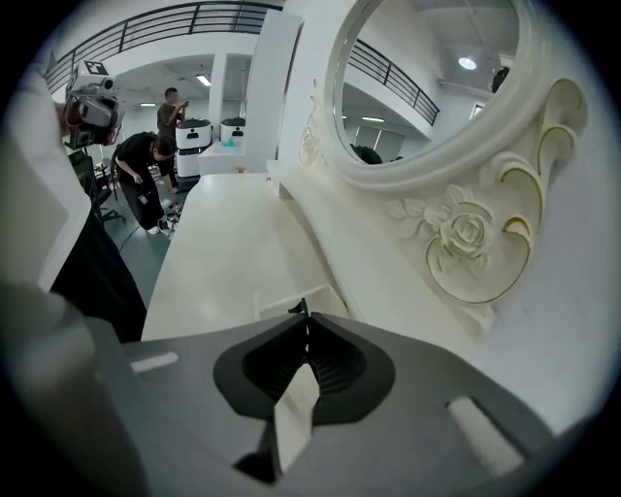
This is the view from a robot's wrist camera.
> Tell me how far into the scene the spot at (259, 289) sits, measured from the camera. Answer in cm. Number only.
23.5
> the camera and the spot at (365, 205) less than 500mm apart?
yep
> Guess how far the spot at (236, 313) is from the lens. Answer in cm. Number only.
19.7
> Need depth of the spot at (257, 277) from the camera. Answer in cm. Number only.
25.2
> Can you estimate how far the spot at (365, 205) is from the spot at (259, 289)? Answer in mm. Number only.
257
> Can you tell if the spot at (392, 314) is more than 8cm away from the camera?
yep
